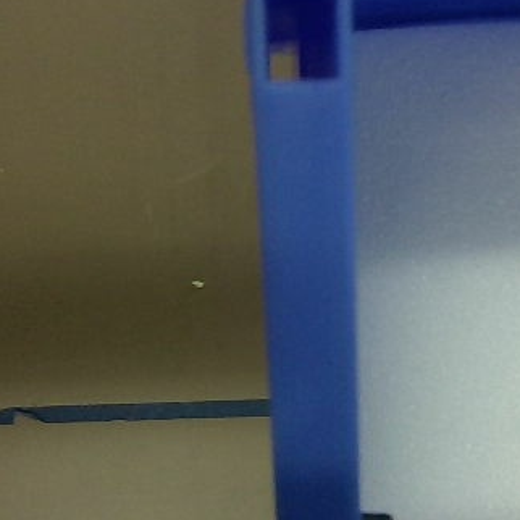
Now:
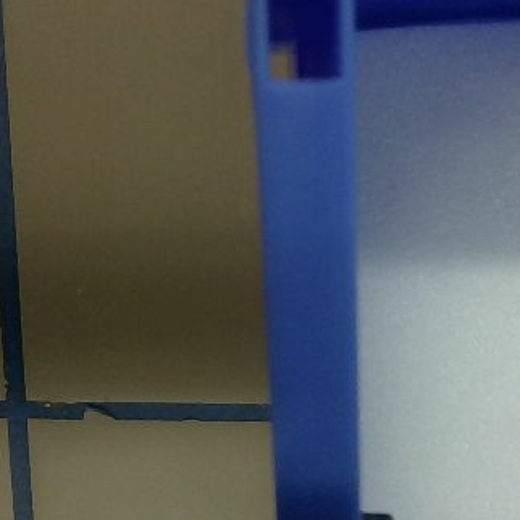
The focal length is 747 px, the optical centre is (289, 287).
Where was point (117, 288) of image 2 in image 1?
[33, 295]
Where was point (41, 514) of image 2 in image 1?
out of view
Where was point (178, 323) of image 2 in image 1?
[96, 326]
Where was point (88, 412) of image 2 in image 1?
[18, 417]
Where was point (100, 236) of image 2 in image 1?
[13, 246]
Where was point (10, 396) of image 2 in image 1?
out of view
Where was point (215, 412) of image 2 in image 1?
[141, 410]
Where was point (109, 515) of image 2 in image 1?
[47, 515]
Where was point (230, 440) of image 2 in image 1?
[158, 436]
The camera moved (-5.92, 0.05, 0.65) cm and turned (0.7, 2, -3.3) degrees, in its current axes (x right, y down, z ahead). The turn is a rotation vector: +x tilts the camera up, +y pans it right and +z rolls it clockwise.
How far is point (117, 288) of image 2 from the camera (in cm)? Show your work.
Same point in image 1: (33, 295)
Lens distortion: small
With the camera's turn undone = (33, 295) rotated by (-0.7, -2, 3.3) degrees = (3, 289)
Disparity in x = 3 - 117 = -114 px
Pixels from centre = 3 - 289 = -286 px
Depth = (focal length * move right - pixels from centre * move ahead) / disparity = (747 * (-5.92) - (-286) * 0.65) / (-114) = (-4422.24 - (-185.9)) / (-114) = -4236.34 / (-114) = 37.2 cm
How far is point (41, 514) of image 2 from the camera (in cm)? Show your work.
Same point in image 1: out of view, so can't triangulate
Depth by eye: about 40.4 cm
